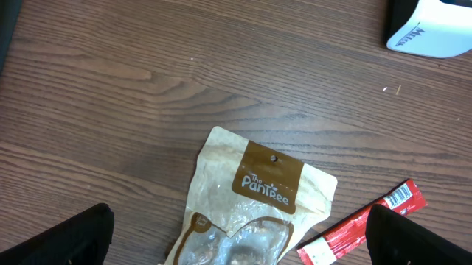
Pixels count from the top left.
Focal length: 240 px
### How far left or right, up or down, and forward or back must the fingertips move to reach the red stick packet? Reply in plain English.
To touch the red stick packet, the robot must shift its gripper 0.116 metres right, 0.152 metres down and 0.116 metres forward.

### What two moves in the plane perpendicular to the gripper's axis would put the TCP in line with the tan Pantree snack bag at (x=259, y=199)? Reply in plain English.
The alignment correction needed for the tan Pantree snack bag at (x=259, y=199) in the gripper's own frame is 0.024 metres right and 0.096 metres down.

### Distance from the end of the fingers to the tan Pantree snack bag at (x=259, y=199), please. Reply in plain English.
Straight-line range from the fingertips to the tan Pantree snack bag: 0.155 metres.

